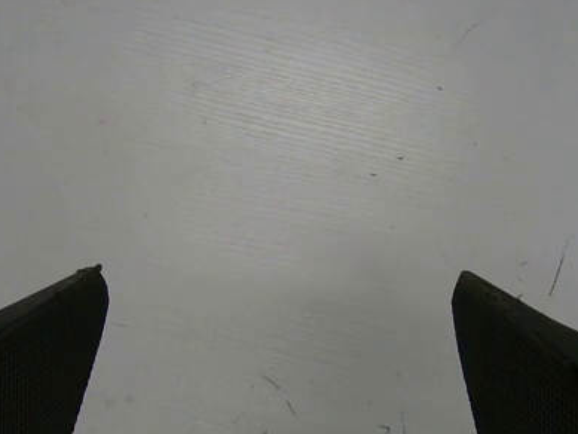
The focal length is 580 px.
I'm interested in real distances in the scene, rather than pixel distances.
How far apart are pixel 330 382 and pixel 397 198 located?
0.136 metres

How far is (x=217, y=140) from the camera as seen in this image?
42.4 cm

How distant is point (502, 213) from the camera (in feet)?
1.309

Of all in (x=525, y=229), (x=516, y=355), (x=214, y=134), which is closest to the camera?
(x=516, y=355)

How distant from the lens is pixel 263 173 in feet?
1.372

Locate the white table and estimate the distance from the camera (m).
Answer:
(317, 76), 0.419 m

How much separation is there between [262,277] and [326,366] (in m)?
0.076

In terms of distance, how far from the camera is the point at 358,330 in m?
0.403

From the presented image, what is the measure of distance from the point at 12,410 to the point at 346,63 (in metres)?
0.358

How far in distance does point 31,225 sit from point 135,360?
0.417 ft

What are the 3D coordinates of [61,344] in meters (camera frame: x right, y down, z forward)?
(-0.048, 0.027, 0.124)

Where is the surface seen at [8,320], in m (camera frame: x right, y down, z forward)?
(-0.051, 0.019, 0.107)

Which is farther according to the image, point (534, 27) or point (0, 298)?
point (0, 298)

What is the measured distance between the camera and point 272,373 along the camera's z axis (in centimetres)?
40.7

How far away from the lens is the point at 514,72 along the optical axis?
405mm

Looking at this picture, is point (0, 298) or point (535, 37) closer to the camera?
point (535, 37)

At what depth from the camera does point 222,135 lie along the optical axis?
423 millimetres

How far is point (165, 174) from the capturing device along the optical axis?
42.6 cm
